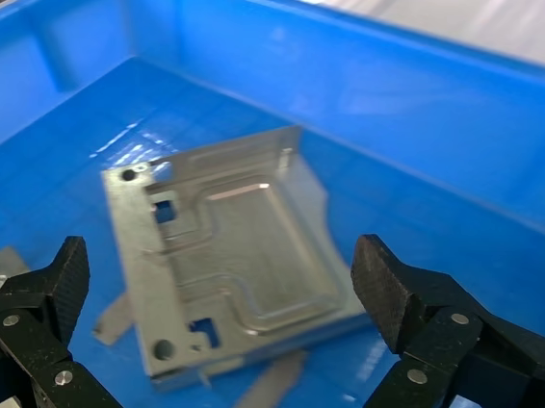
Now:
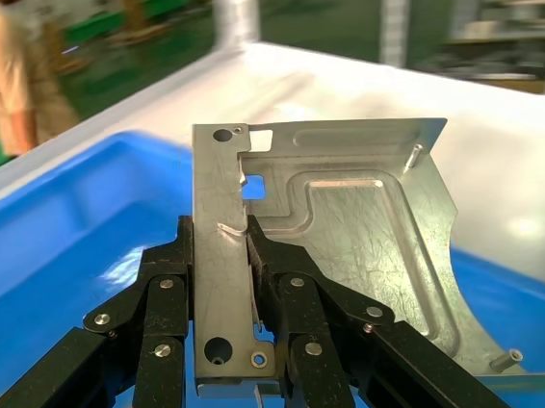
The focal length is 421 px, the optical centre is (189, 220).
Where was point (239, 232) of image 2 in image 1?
moved
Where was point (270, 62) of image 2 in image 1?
out of view
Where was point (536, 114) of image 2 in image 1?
out of view
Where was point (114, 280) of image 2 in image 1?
[119, 161]
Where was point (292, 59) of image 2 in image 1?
out of view
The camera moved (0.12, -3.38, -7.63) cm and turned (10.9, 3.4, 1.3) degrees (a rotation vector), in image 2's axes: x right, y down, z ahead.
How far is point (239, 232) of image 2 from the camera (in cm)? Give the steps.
Same point in image 1: it moved, so can't triangulate
Estimated depth ≈ 15.7 cm
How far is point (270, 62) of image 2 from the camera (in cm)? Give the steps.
Same point in image 1: out of view, so can't triangulate
Estimated depth ≈ 60.3 cm
